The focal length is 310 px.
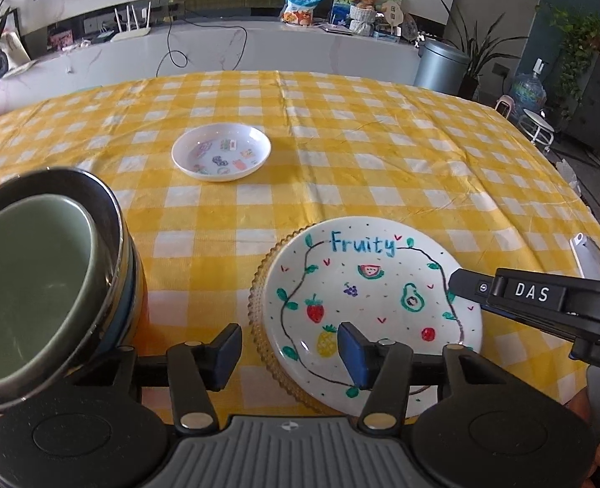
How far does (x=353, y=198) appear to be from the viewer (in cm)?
28.0

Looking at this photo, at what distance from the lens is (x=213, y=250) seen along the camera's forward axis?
0.221 metres

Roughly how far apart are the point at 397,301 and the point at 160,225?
7.27 inches

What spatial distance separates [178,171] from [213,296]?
14.3 centimetres

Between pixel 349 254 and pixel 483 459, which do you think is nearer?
pixel 483 459

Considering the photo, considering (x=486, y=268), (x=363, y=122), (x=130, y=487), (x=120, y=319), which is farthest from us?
(x=363, y=122)

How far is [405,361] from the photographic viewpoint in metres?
0.086

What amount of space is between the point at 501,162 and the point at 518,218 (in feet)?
0.443

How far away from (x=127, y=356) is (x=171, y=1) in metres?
1.772

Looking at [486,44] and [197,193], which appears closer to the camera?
[197,193]

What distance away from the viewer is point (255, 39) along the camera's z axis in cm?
122.1

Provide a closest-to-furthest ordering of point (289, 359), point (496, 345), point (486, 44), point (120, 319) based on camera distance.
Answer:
1. point (120, 319)
2. point (289, 359)
3. point (496, 345)
4. point (486, 44)

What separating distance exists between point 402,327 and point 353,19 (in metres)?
1.696

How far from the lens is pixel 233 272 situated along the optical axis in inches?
8.35

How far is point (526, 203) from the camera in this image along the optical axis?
333mm

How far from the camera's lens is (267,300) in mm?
178

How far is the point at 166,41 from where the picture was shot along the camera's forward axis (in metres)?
1.119

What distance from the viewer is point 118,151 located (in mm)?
292

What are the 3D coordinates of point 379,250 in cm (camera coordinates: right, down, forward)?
(5.6, 0.4, 21.6)

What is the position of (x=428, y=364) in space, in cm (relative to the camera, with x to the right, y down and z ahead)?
(4.2, 3.8, 8.9)

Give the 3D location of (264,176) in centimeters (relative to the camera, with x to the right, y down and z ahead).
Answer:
(-3.2, -6.3, 28.4)

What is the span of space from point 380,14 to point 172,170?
5.410 ft
